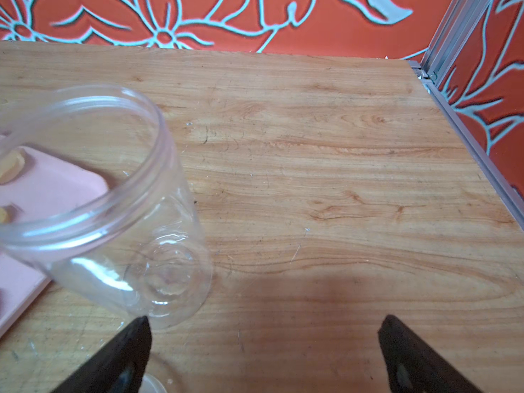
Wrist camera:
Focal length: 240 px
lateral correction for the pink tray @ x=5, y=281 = Left
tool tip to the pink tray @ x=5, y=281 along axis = 0.06 m
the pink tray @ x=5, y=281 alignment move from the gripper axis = 0.18 m left, 0.03 m down
